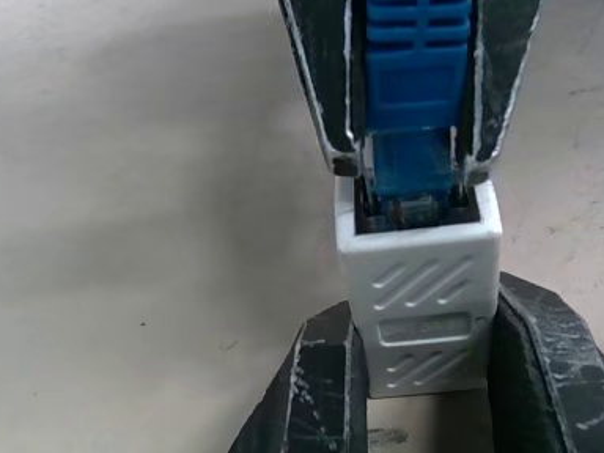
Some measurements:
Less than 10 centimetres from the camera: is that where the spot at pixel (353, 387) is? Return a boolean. true
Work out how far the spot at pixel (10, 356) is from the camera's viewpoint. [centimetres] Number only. 10.8
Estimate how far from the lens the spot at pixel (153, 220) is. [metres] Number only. 0.125
